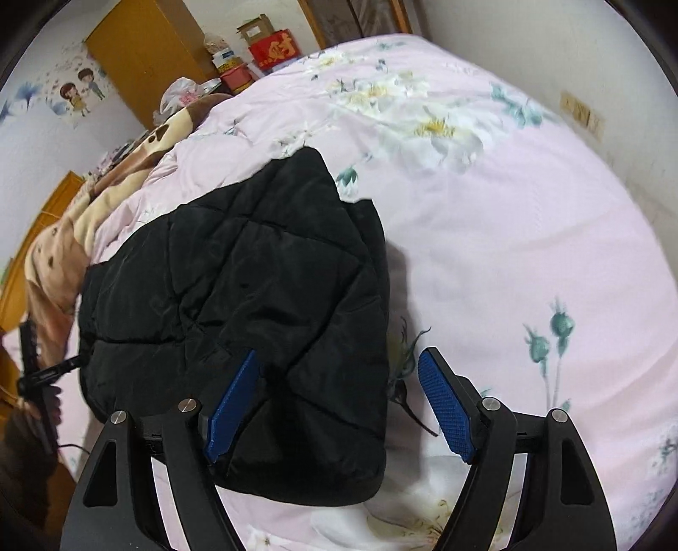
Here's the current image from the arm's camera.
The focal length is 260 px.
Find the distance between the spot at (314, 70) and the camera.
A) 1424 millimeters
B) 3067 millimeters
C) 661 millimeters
C)
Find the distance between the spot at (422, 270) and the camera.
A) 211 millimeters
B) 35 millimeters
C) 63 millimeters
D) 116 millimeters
A)
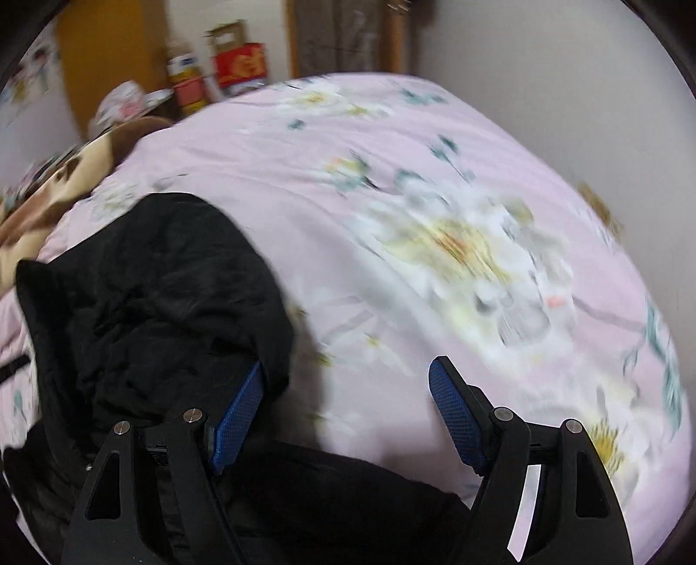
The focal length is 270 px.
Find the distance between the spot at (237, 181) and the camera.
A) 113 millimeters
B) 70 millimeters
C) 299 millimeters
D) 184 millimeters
C)
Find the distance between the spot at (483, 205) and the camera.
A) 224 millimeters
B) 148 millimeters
A)
